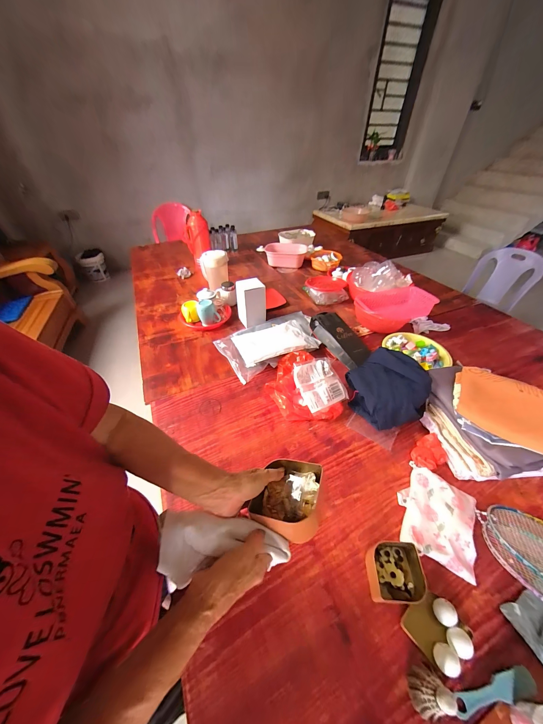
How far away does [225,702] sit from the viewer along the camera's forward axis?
0.42 metres

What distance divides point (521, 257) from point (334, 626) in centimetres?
234.7

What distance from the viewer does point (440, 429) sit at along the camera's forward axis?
2.432 ft

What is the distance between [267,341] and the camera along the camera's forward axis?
3.449 feet

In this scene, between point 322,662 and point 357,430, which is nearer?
point 322,662

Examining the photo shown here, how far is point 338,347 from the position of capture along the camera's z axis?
104.4 cm

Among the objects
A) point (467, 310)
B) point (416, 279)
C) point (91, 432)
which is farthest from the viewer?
point (416, 279)

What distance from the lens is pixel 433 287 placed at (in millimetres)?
1600

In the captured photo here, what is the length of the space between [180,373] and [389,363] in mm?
771

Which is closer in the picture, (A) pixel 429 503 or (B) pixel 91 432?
(B) pixel 91 432

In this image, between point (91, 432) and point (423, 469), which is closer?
point (91, 432)

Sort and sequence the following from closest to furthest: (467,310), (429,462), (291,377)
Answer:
1. (429,462)
2. (291,377)
3. (467,310)

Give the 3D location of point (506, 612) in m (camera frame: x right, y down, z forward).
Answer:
(0.467, 0.499, 0.487)

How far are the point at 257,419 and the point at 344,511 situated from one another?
356 mm

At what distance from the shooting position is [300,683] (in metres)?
0.44

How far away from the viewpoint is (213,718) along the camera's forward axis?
41.1cm

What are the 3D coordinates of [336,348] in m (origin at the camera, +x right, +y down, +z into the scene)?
(0.280, -0.059, 1.051)

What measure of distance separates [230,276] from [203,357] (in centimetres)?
83.1

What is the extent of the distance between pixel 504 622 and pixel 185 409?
0.92 meters

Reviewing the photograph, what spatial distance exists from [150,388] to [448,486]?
0.98 m

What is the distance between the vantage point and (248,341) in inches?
42.70

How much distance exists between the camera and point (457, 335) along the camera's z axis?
1188 millimetres

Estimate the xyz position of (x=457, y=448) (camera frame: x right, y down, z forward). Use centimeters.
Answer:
(51.9, 24.0, 68.2)
